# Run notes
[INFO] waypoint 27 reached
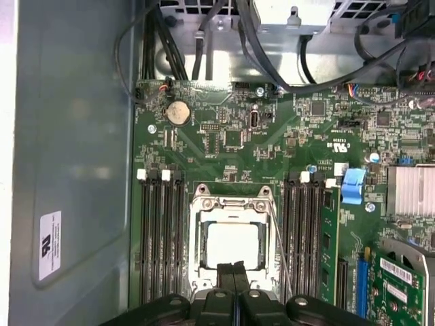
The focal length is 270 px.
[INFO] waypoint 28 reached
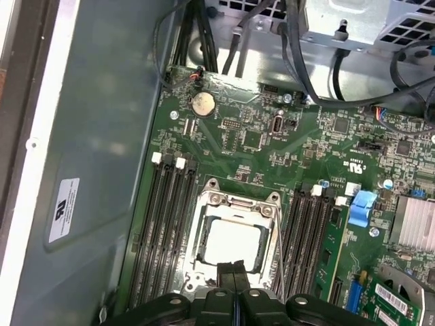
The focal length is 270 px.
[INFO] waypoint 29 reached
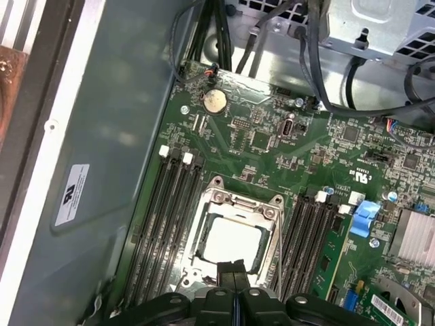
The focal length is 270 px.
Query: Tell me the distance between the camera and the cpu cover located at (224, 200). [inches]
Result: 9 inches
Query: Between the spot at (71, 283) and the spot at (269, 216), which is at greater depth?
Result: the spot at (269, 216)
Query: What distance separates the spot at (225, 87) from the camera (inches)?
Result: 9 inches
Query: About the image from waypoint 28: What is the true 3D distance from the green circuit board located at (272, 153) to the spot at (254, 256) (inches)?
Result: 4 inches
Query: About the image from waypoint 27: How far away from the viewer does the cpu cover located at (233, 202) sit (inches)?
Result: 9 inches
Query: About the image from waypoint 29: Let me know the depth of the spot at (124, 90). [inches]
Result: 6 inches
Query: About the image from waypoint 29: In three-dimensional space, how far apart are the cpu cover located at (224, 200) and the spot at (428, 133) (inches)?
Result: 7 inches
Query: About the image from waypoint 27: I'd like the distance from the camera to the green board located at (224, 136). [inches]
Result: 9 inches
